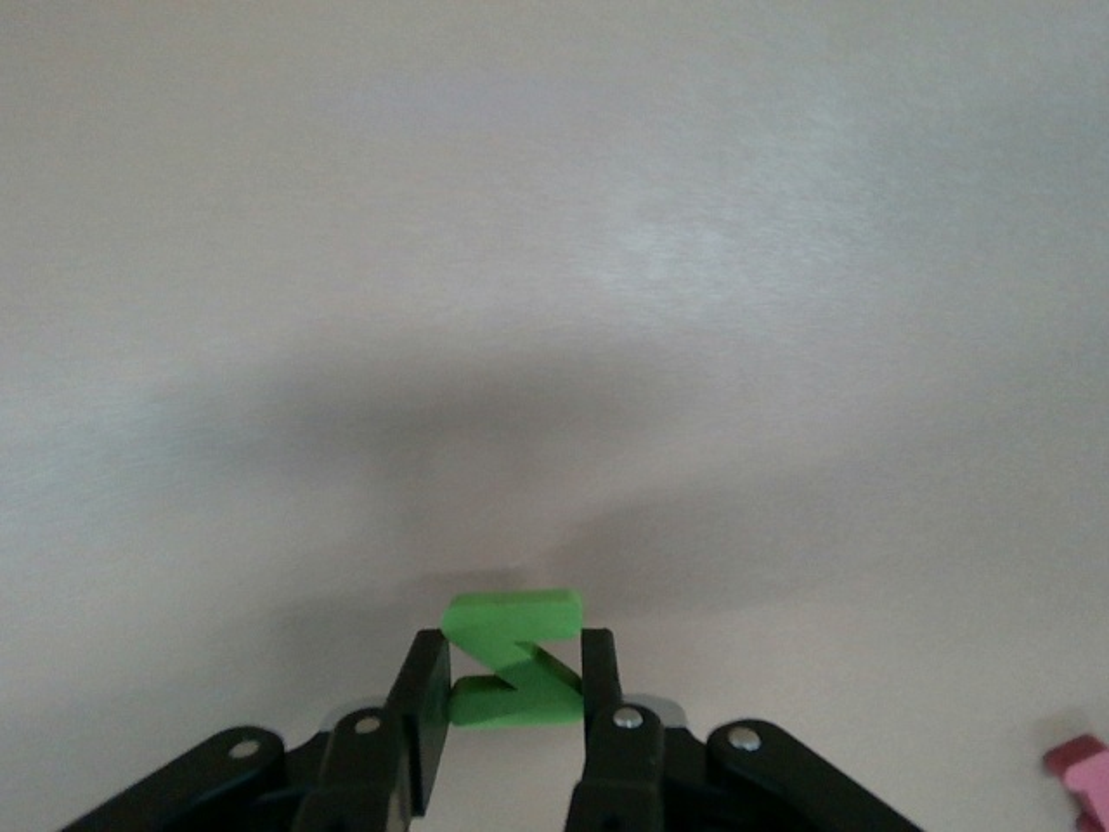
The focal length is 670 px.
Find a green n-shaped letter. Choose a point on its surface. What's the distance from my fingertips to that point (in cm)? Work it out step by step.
Where the fingertips would meet: at (513, 662), depth ≈ 16.4 cm
Green n-shaped letter: at (498, 628), depth ≈ 15.3 cm
Forward = object depth − fingertip depth = 15.3 − 16.4 = -1.1 cm
Right of the fingertips ≈ -0.3 cm
Down from the fingertips ≈ -1.2 cm
Distance = √(forward² + right² + down²) = √((-1.1)² + (-0.3)² + (-1.2)²) = 1.7 cm
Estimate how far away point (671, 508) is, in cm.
18.2
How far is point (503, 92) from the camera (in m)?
0.17
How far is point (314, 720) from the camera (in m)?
0.19
